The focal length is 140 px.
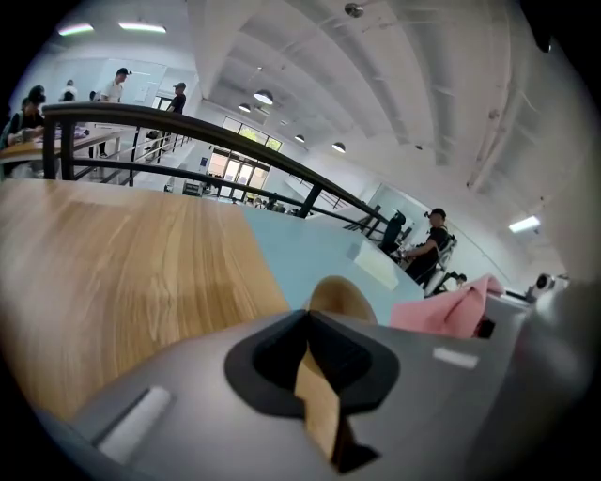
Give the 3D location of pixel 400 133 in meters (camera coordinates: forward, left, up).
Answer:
(3.567, -3.240, 3.580)

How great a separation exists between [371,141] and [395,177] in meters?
1.928

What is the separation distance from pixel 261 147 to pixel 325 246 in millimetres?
592

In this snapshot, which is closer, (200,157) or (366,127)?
(366,127)

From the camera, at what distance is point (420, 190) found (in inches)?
153.86

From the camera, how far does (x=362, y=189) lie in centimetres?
543.9

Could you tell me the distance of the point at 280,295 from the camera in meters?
0.323

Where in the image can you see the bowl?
(339,297)

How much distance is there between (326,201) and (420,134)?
177.82 inches

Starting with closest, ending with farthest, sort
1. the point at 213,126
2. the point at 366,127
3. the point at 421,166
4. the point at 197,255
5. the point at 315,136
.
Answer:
1. the point at 197,255
2. the point at 213,126
3. the point at 421,166
4. the point at 366,127
5. the point at 315,136

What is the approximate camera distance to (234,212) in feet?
1.717

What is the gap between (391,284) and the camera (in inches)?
25.15

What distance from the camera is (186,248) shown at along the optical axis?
11.15 inches

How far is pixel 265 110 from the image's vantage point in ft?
15.973

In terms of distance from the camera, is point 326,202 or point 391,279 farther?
point 326,202

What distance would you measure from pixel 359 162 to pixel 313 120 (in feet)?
9.978

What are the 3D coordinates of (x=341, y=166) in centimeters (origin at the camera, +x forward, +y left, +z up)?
(601.8, -170.2, 337.6)

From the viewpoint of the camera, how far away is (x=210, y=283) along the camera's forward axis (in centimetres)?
25.4
